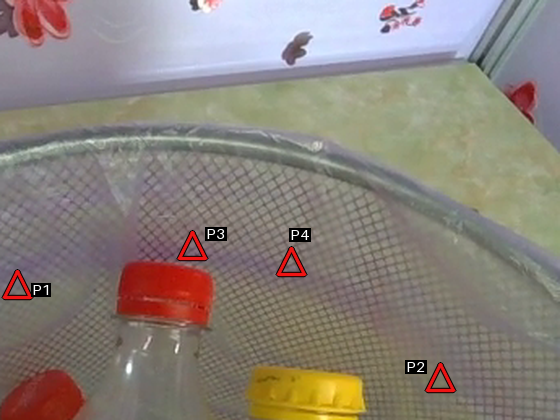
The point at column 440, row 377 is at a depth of 209 millimeters.
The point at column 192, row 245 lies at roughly 218 millimeters from the camera.
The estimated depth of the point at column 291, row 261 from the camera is 217 millimeters.
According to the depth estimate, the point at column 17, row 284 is 201 millimeters from the camera.
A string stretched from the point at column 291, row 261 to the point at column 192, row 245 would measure 34 millimeters.
